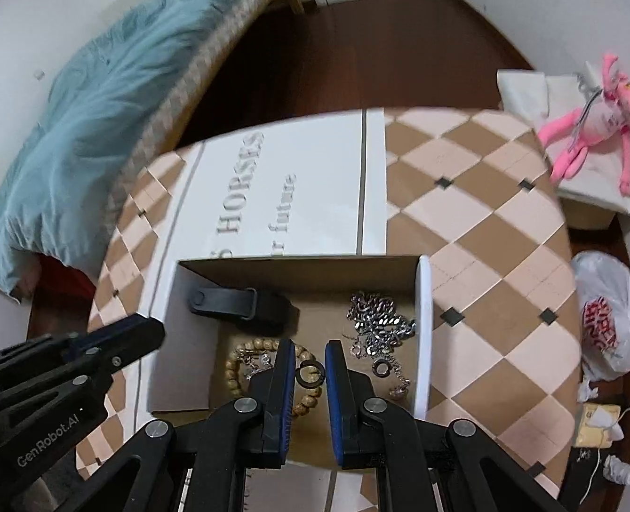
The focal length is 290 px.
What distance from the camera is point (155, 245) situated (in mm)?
326

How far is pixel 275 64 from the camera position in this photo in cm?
127.8

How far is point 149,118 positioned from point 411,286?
0.60 metres

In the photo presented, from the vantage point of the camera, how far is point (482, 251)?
0.678 feet

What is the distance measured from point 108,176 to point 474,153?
21.49 inches

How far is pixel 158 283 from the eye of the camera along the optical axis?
299 millimetres

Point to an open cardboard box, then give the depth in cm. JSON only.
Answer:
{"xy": [425, 332], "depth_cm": 13.4}

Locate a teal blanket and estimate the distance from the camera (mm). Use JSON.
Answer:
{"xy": [91, 110], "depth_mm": 374}

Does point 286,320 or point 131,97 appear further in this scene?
point 131,97

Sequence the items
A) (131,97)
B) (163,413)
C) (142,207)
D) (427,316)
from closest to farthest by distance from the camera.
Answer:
(427,316) < (163,413) < (142,207) < (131,97)

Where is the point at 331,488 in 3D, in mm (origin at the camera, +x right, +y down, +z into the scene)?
(14, 176, 169)

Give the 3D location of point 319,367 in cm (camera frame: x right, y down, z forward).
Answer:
(0.3, 8.4, 20.7)

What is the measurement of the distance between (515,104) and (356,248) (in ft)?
2.23

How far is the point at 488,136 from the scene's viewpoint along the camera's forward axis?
245mm

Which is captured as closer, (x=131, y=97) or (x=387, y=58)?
(x=131, y=97)

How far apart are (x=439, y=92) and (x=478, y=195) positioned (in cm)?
91.9

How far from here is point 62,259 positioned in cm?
34.5

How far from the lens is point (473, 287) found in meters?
0.20

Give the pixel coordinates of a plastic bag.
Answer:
(608, 313)

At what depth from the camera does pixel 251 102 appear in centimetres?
117.2

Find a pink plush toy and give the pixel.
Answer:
[594,129]

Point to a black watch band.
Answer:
[241,306]

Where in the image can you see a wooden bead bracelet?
(236, 362)
